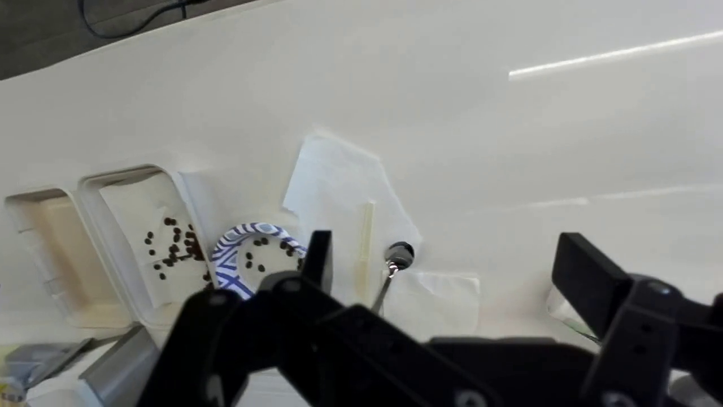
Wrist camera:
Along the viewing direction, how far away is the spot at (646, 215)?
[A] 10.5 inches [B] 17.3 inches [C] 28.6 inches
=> [B]
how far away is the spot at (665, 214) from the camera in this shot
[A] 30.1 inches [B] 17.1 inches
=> [B]
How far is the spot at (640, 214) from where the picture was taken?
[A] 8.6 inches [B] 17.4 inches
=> [B]
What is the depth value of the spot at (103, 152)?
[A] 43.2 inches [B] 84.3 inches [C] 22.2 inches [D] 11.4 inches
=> [C]
